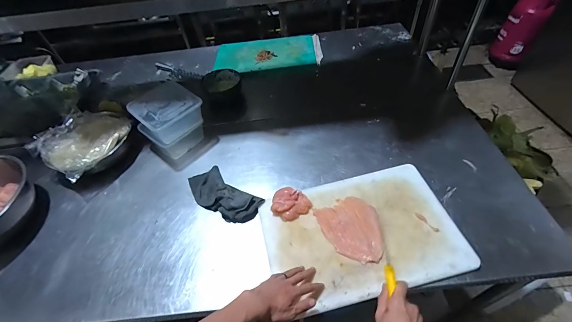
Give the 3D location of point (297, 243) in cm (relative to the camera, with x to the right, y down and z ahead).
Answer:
(2.8, 19.8, 67.5)

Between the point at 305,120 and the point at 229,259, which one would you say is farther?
the point at 305,120

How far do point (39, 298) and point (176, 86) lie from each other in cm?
65.0

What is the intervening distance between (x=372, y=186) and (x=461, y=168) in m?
0.25

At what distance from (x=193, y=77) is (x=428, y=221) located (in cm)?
106.8

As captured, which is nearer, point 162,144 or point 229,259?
point 229,259

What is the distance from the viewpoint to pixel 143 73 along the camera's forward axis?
128.7cm

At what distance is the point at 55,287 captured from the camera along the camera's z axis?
665mm

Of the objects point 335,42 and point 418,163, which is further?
point 335,42

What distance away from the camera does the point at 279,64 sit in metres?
1.23

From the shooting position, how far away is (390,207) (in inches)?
27.59

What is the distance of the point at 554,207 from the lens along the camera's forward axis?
64.51 inches

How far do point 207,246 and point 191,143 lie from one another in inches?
14.67

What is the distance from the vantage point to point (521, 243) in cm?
62.9

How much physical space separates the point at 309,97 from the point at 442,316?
1021mm

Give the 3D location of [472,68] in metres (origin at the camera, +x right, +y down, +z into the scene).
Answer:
(1.537, -0.763, 2.311)

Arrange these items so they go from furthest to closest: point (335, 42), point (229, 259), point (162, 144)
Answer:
point (335, 42) → point (162, 144) → point (229, 259)

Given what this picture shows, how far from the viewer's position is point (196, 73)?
1.25m

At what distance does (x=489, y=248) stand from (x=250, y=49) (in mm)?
1164

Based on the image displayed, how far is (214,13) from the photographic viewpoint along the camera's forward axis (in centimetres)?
209.7

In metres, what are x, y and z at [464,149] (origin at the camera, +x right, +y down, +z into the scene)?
(0.503, -0.031, 0.790)

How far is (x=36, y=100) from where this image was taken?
3.806 feet

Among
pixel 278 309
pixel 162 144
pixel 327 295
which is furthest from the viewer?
pixel 162 144
